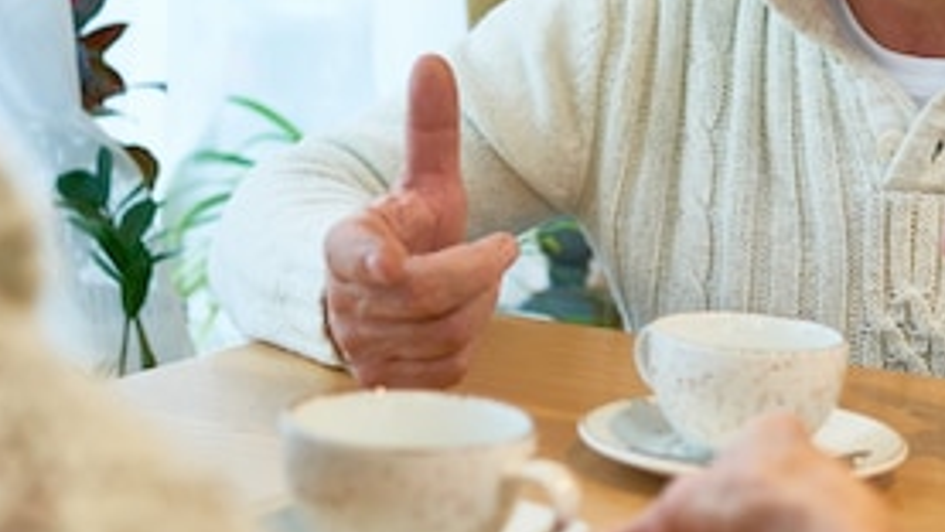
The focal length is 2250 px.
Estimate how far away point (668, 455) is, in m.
1.188
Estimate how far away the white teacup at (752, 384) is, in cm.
112.7
